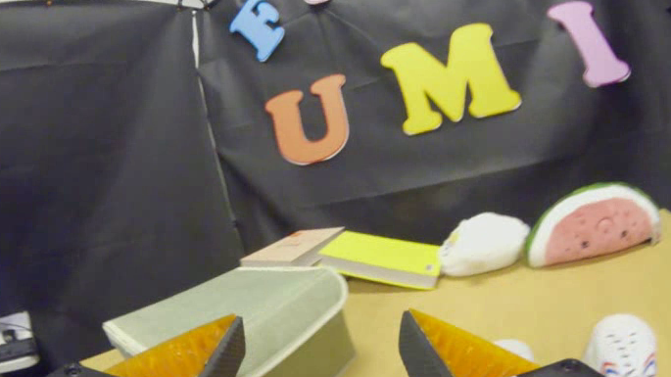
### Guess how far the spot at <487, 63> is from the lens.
30.5 in

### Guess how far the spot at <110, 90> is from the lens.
35.4 in

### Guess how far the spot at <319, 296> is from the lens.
13.8 in

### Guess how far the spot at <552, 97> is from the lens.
27.6 in

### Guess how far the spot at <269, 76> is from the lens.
44.2 in

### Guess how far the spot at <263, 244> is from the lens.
48.1 in

